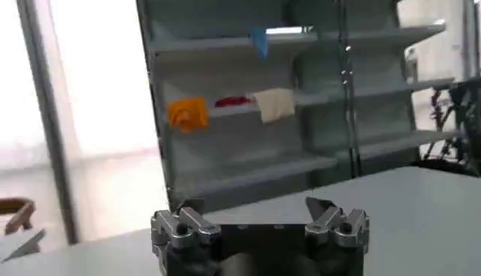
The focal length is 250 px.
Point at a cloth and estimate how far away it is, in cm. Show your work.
Pixel: (188, 110)
Opposite edges: (169, 119), (207, 112)
Size in the image = sqrt((207 - 169)**2 + (119 - 112)**2) = 39 px
True size ~ 18.1 cm
Distance = focal length * true size / size in the image = 250 * 18.1 / 39 = 116.0 cm
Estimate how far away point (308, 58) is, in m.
1.515
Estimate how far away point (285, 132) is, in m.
1.693
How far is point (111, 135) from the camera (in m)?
1.633
